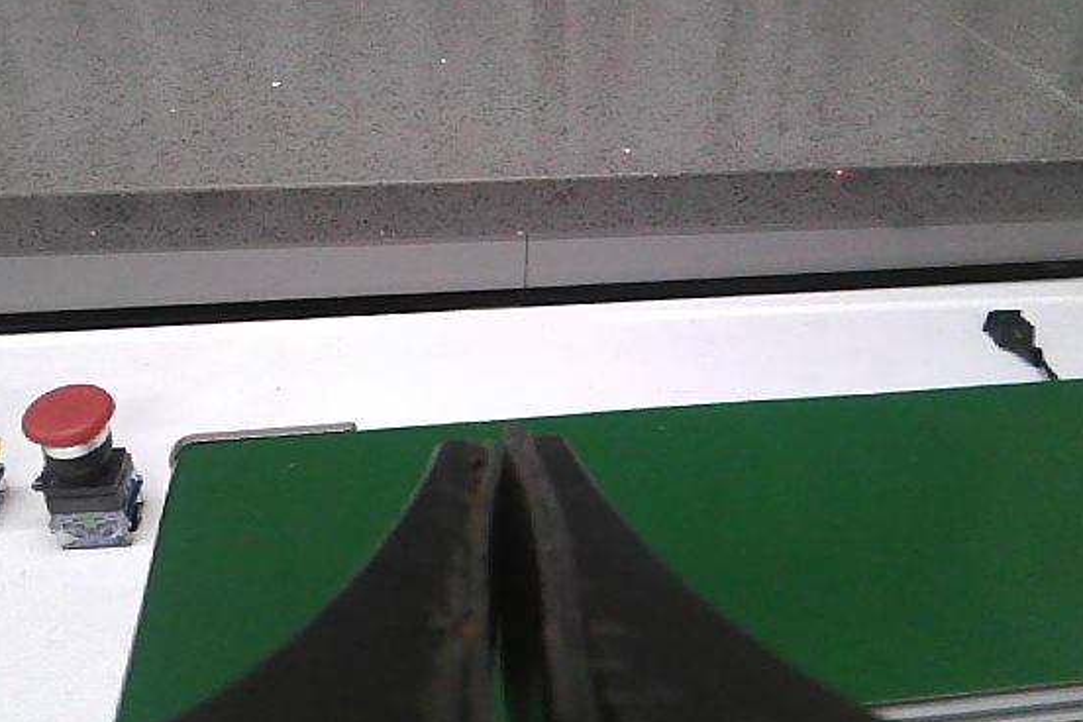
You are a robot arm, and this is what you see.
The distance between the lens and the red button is 17 in.
